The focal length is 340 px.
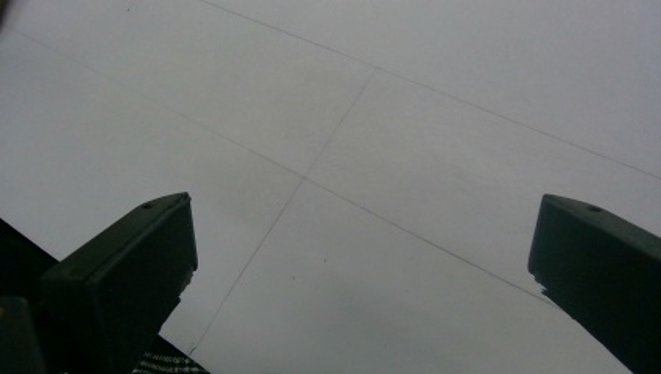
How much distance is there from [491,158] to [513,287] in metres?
0.07

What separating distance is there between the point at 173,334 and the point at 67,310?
133mm

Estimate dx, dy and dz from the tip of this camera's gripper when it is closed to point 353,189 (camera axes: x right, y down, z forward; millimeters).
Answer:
(4, -5, 83)

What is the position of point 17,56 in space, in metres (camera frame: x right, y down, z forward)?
(-0.234, -0.097, 0.253)

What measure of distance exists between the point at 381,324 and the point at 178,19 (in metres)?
0.26

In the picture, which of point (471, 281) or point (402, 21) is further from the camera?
point (402, 21)

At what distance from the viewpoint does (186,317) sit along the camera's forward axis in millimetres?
174

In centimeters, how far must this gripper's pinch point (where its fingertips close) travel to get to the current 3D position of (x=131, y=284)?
6.8

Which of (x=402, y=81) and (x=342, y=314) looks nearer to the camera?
(x=342, y=314)

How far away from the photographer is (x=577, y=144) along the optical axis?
0.20 m

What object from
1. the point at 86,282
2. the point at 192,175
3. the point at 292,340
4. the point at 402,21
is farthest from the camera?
the point at 402,21

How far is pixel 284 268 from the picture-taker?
0.592ft

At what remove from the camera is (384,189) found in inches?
7.64

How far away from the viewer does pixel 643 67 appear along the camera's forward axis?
215mm

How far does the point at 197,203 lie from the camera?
0.20 m

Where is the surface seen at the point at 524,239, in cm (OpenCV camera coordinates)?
(10.3, 2.8, 17.8)

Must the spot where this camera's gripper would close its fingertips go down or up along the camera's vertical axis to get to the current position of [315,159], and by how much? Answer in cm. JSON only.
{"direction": "up", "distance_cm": 2.3}

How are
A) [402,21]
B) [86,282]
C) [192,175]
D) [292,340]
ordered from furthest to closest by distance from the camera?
[402,21], [192,175], [292,340], [86,282]

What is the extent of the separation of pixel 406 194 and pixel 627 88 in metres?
0.16

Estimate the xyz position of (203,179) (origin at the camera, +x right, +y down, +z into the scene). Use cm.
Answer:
(-7.6, -0.4, 20.4)

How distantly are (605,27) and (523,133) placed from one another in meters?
0.11

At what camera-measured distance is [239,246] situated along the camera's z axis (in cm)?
18.7

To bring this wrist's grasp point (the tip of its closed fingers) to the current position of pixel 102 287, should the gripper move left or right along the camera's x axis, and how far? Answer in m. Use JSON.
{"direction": "left", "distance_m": 0.047}

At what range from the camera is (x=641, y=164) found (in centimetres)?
19.0

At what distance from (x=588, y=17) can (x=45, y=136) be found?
1.239 feet

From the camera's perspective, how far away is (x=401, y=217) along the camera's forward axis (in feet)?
0.61

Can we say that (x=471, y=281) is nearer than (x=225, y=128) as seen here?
Yes
